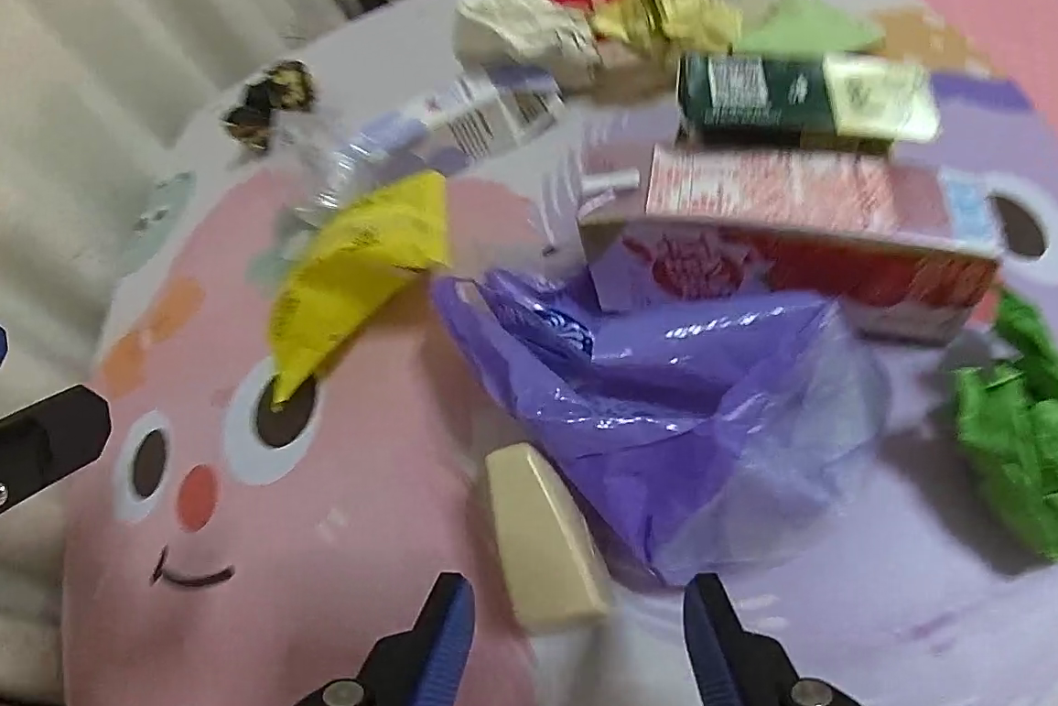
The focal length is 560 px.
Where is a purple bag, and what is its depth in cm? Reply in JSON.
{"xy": [668, 409], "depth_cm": 14.6}
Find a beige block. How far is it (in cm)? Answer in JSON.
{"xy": [544, 544], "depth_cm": 15.4}
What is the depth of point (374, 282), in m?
0.209
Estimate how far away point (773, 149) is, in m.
0.150
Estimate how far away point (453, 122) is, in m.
0.226
